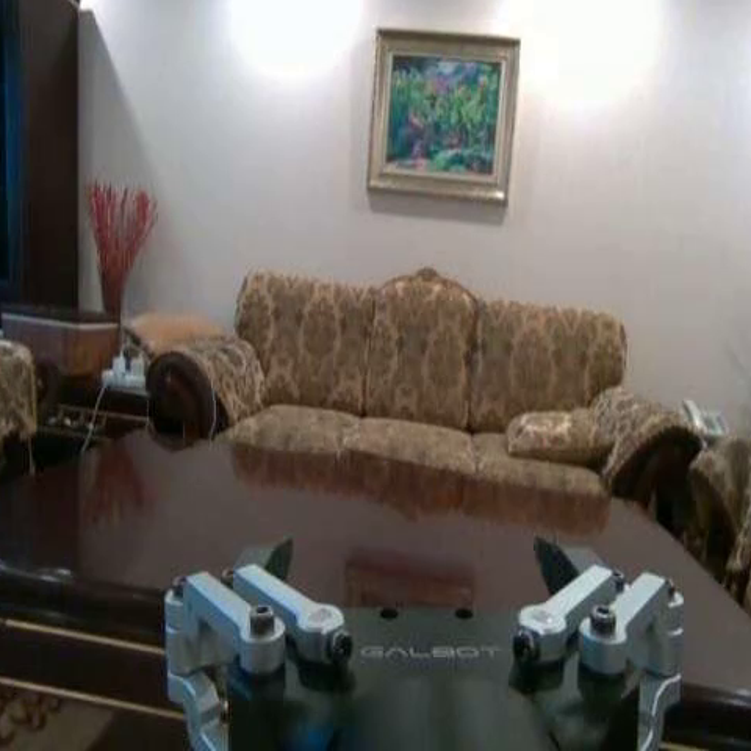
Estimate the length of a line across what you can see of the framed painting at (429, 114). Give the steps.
Physical span ≈ 76.3 cm
Edges: (373, 110), (514, 121)
Apparent span = √((514 − 373)² + (121 − 110)²) = 141 px
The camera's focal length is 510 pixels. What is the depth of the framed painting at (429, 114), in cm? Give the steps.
Depth = focal length × physical span ÷ apparent span = 510 × 76.3 ÷ 141 = 276.0 cm
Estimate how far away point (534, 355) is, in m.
2.51
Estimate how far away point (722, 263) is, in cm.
269.4
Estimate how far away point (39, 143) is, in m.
2.77
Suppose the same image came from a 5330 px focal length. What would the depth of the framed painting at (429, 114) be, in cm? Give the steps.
Depth = focal length × physical span ÷ apparent span = 5330 × 76.3 ÷ 141 = 2884.2 cm
